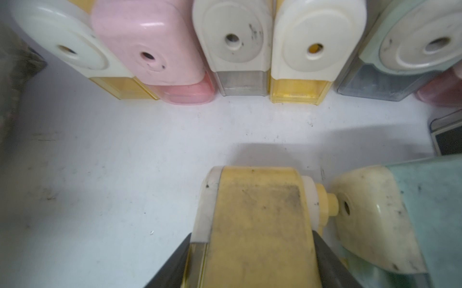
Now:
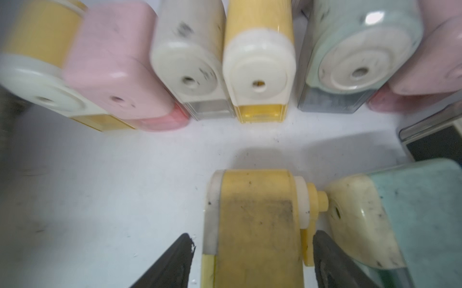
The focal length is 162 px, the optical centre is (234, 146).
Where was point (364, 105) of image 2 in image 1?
[413, 93]
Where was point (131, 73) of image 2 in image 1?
[169, 22]
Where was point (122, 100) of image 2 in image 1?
[152, 58]
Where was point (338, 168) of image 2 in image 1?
[379, 159]
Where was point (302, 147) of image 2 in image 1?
[339, 134]
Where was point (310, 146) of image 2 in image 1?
[348, 134]
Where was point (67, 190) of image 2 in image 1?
[81, 158]
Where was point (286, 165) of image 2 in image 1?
[320, 152]
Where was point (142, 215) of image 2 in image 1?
[160, 191]
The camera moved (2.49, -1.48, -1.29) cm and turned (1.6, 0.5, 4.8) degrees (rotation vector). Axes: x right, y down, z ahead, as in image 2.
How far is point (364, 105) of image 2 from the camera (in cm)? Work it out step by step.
Match in image 1: (413, 93)
Lens distortion: small
Without the rotation = (413, 93) rotated by (-1.6, -0.5, -4.8) degrees = (403, 84)
Parallax in x = 403 - 364 = 39 px
Pixels from centre = 403 - 234 = 169 px
Depth = (focal length * move right - pixels from centre * move ahead) / parallax = (162 * 2.49 - 169 * (-1.29)) / 39 = (403.38 - (-218.01)) / 39 = 621.39 / 39 = 15.9 cm
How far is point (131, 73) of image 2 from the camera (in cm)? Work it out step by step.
Match in image 1: (169, 22)
Lens distortion: small, but non-square pixels can throw off triangulation
Depth ≈ 10.6 cm
